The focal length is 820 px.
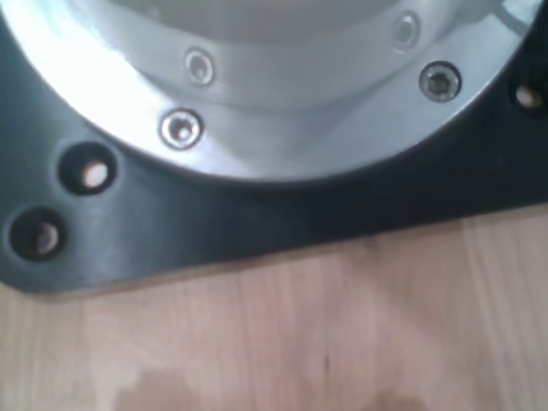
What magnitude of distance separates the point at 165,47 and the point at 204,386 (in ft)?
0.23

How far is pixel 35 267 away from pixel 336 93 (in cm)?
7.3

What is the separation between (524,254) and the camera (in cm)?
17.6

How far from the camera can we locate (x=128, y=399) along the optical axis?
0.580 ft

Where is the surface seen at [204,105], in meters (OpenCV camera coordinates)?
(-0.014, -0.021, 0.170)

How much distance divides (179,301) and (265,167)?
0.04 metres

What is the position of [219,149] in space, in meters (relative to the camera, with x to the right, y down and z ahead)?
(-0.011, -0.011, 0.169)

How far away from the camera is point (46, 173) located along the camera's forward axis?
180 millimetres

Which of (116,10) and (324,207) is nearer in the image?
(116,10)

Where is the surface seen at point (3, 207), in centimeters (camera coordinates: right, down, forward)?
(-5.7, 0.1, 18.0)

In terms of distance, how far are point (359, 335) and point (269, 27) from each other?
0.07 m

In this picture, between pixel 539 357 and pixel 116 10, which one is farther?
pixel 539 357

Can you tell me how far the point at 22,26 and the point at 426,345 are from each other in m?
0.11

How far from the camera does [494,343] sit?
0.17 meters

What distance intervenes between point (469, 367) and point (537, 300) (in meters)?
0.02

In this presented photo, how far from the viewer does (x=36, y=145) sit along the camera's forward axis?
181 millimetres

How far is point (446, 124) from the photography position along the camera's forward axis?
16.7 cm

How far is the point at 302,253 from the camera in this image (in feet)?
0.59

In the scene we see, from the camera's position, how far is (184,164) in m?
0.17

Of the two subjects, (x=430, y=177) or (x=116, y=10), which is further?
(x=430, y=177)

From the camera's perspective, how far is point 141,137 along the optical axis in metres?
0.17
